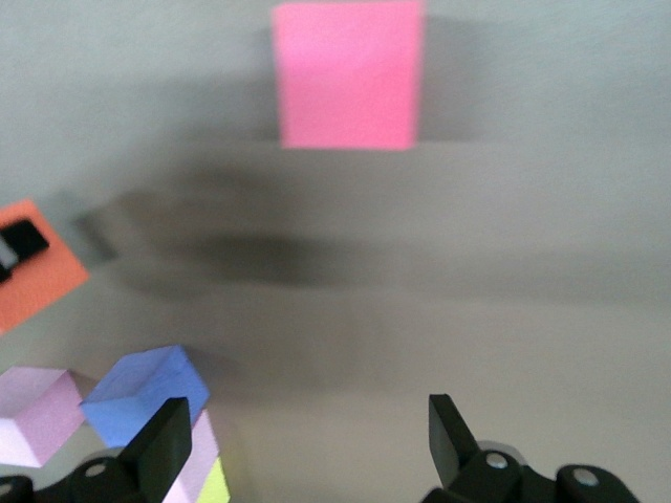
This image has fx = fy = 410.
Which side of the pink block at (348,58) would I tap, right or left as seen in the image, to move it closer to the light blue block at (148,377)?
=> Right.
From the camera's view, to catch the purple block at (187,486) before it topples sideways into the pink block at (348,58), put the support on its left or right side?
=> Right.
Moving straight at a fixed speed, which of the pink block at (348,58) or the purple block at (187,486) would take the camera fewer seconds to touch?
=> The pink block.
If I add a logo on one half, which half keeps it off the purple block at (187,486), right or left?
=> Right.
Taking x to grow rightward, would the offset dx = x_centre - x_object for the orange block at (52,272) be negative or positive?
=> Positive.
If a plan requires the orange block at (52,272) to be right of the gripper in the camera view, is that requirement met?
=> No.
